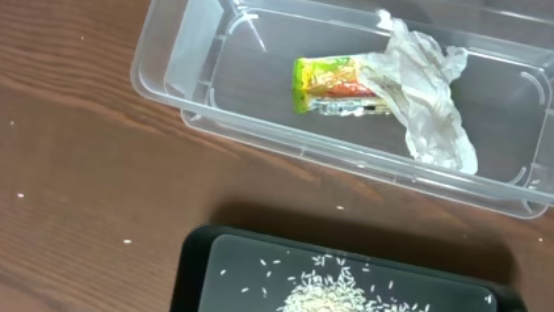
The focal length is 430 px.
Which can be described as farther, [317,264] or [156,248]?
[156,248]

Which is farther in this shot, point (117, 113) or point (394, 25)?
point (117, 113)

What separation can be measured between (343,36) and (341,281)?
0.218m

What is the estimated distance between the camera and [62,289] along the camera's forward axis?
420 millimetres

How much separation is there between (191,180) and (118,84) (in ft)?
0.417

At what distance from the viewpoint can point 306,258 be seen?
1.204 feet

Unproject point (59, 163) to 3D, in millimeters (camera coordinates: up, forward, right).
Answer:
(-8, 442, -221)

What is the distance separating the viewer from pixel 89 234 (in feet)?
1.385

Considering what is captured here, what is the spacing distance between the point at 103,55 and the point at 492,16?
364 millimetres

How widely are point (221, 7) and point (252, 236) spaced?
0.210 meters

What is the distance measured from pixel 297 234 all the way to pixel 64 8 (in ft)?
1.129

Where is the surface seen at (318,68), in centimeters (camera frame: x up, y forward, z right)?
(7.3, 36.3, 3.5)

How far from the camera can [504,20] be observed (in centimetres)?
31.8

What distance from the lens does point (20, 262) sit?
43.5 cm

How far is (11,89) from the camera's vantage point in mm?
469

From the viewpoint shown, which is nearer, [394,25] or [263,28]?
[394,25]

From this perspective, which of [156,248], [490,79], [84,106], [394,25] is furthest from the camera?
[84,106]

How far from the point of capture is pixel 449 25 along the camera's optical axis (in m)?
0.356

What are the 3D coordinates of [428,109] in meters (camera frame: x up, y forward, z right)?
(0.035, 0.320, 0.115)

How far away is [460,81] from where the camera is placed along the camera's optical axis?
14.25 inches

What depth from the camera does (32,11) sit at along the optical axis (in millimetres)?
478

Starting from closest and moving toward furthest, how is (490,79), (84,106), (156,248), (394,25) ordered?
(394,25)
(490,79)
(156,248)
(84,106)

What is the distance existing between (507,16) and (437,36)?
6.3 centimetres
